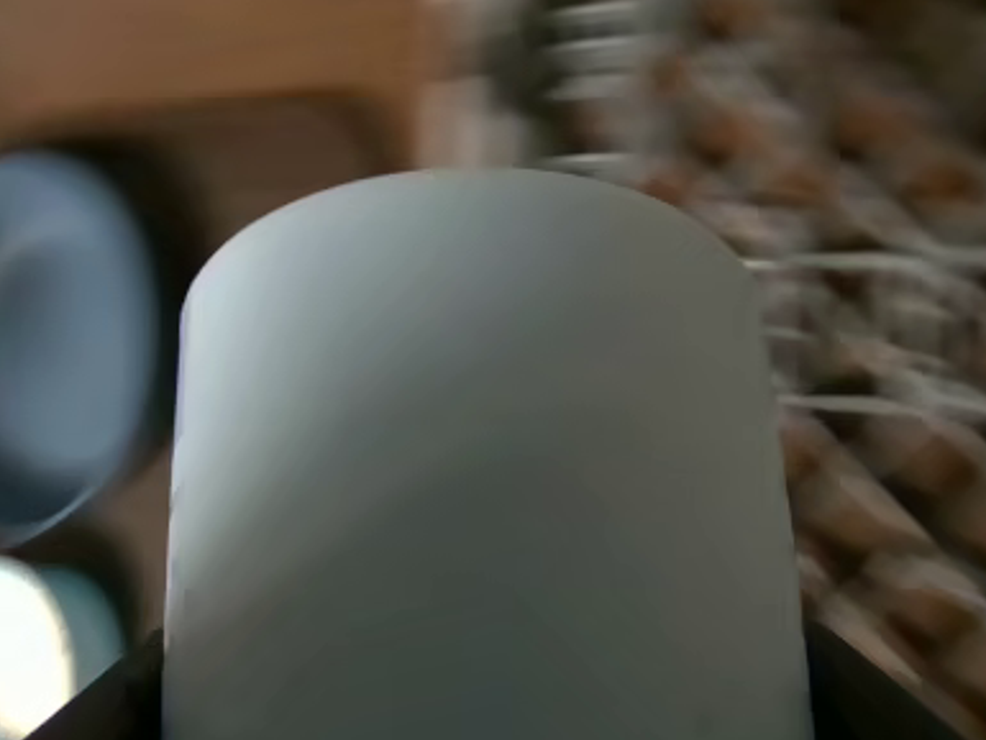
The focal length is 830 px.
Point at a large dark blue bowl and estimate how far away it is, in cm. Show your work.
Pixel: (26, 344)
Edge pixels: (13, 542), (37, 151)
Apparent size = √((37 - 13)² + (542 - 151)²) = 392 px
True size ≈ 21.2 cm
Distance from the camera = focal length × true size / apparent size = 830 × 21.2 / 392 = 44.9 cm
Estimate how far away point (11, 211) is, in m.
0.471
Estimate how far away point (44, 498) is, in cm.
46.8
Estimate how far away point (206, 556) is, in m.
0.079
